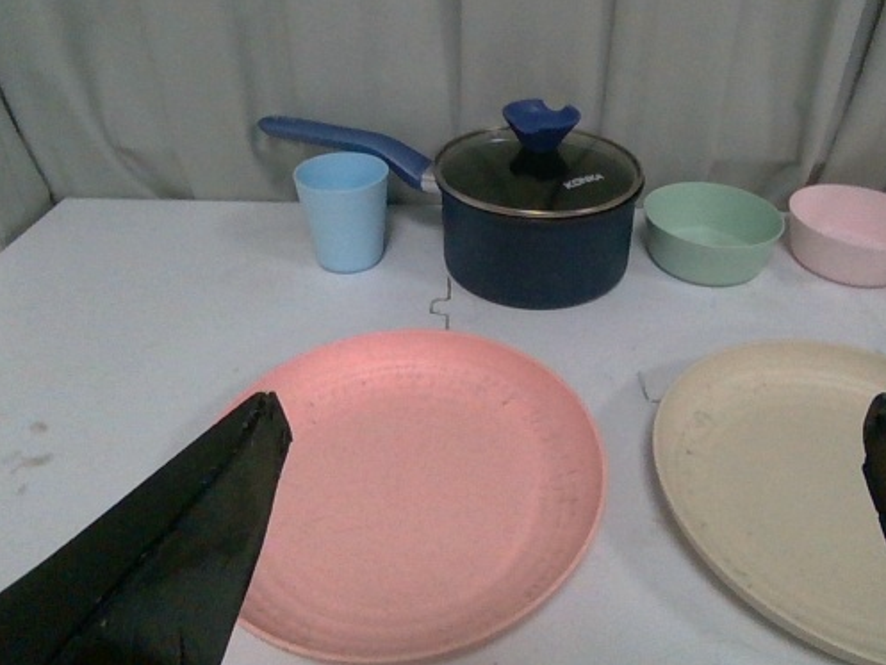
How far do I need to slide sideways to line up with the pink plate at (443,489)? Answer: Probably 39 mm left.
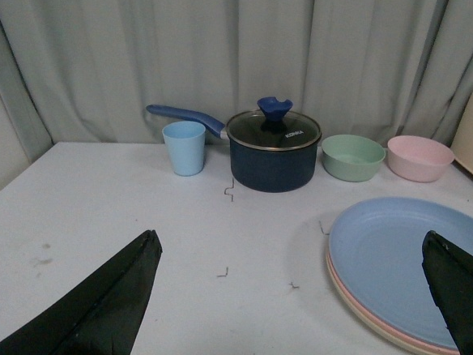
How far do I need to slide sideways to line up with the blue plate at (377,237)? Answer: Probably 162 mm right.
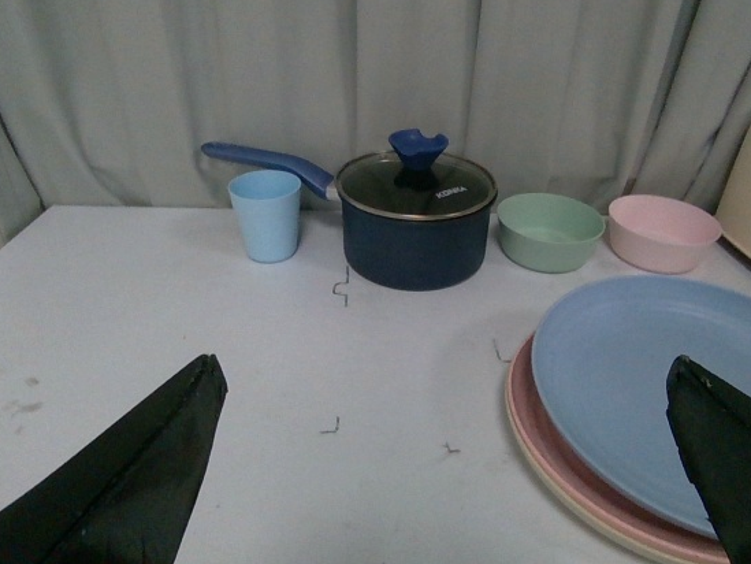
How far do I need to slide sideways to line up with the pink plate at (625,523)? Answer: Probably 132 mm right.
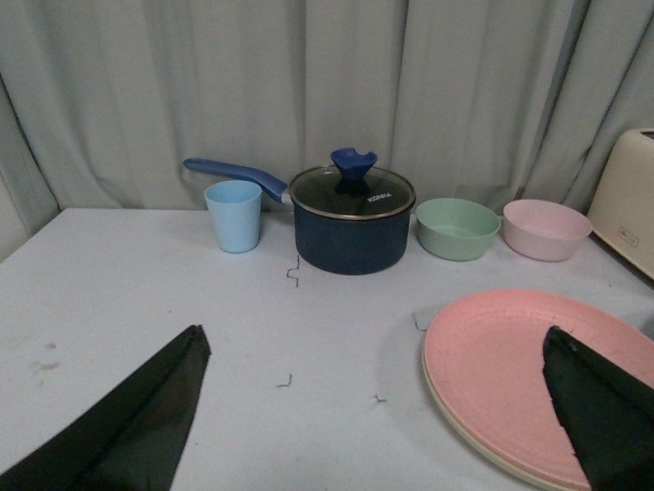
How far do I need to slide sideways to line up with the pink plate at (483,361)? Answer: Probably 145 mm right.
